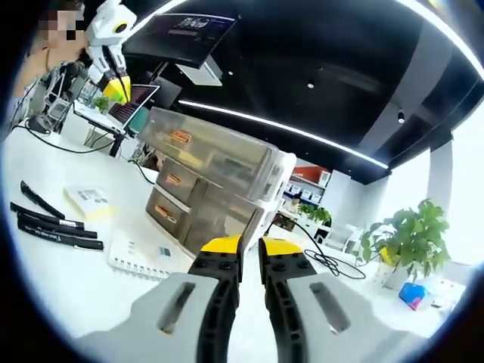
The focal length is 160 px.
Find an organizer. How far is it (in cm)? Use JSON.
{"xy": [229, 158], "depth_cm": 16.0}
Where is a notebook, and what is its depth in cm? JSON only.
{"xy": [145, 259], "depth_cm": 14.9}
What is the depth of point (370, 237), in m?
0.492
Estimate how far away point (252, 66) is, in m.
2.441
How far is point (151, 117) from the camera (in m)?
0.210
